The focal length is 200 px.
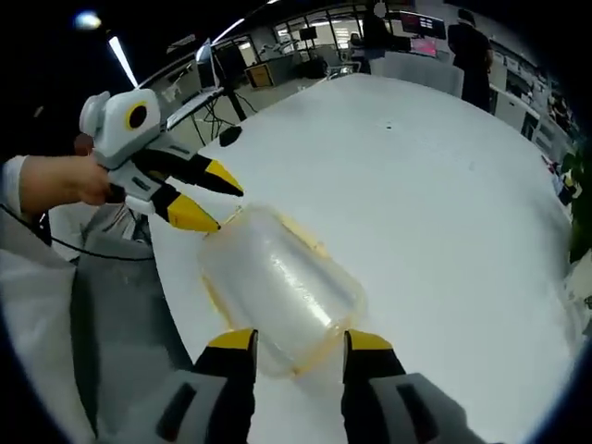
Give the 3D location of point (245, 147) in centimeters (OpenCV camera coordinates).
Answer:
(-13.9, -23.7, 47.7)

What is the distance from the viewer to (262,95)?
10.904 ft

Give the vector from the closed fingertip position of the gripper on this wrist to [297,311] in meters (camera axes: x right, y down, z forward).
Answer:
(-0.011, 0.035, 0.090)

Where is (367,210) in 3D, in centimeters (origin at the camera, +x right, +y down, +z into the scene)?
(10.3, -3.6, 27.0)

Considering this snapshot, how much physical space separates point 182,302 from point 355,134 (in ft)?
1.58

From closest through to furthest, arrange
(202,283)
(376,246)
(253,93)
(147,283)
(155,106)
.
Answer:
(155,106) < (376,246) < (202,283) < (147,283) < (253,93)

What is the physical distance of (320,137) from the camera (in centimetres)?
41.0

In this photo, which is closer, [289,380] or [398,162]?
[289,380]

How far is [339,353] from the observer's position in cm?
17.9

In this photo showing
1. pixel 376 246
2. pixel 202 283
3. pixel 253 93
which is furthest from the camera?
pixel 253 93

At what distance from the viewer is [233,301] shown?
24.5 centimetres

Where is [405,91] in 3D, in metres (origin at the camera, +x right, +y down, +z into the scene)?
(0.425, -0.565, 0.517)

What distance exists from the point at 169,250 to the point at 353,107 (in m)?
0.61

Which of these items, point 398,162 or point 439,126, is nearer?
point 398,162

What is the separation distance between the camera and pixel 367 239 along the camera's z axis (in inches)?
9.65

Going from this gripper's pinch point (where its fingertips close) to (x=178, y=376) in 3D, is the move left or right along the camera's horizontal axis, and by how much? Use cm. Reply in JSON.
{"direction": "left", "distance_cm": 5.5}

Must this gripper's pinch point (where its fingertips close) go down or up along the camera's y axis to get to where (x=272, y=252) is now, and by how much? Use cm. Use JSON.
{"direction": "up", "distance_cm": 3.1}

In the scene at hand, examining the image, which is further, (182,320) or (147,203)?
(182,320)

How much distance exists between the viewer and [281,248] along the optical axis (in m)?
0.27

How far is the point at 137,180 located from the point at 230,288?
186 mm

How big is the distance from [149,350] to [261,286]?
8.54 inches

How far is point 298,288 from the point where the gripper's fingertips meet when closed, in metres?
0.11

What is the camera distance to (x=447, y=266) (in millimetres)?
192

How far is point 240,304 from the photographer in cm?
24.0

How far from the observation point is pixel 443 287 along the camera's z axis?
18.1 centimetres

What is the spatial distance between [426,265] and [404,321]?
0.08 meters

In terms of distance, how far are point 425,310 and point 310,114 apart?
569 mm
